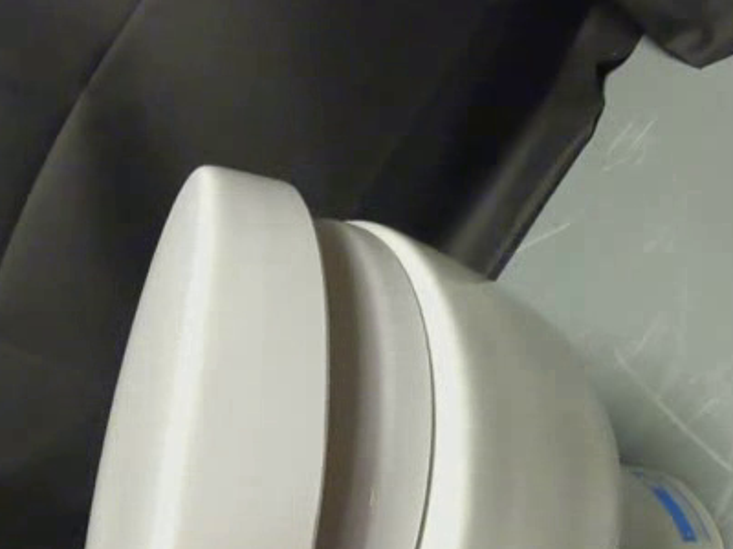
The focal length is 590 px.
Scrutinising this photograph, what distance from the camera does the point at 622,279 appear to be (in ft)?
2.78

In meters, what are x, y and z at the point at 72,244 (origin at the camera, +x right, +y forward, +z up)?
(-0.375, 0.705, 0.064)

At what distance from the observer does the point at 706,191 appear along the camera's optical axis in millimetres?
796

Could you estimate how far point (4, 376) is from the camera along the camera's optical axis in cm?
68.7

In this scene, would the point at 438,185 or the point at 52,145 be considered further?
the point at 438,185

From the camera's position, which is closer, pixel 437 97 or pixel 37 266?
pixel 37 266

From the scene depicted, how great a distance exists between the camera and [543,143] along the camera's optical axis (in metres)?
1.06

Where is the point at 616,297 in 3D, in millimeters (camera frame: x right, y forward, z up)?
(376, 840, -20)

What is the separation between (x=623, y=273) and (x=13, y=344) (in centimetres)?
88.4

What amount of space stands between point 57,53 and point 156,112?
0.17 m

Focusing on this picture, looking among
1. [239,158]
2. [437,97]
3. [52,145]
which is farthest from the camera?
[437,97]

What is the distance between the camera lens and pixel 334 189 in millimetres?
870

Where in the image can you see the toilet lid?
[213, 430]

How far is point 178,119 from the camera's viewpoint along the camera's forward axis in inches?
29.00

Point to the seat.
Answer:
(382,430)

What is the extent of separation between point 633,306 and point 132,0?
836mm

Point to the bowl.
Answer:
(523, 485)

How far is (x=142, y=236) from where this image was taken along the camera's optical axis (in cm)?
75.0

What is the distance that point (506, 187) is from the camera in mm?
1043

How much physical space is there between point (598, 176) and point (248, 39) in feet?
2.13
